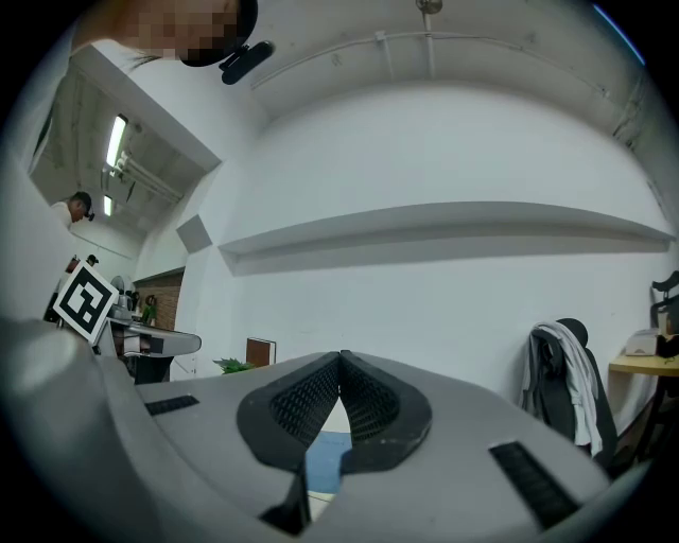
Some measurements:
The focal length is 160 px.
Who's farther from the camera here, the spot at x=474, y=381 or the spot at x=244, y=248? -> The spot at x=244, y=248
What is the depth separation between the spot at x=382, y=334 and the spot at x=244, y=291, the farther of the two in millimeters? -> ~295 mm
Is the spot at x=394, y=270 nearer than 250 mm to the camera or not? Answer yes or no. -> No
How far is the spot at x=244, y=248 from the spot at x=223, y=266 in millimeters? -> ~185 mm
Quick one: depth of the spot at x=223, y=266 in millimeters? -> ~861 mm
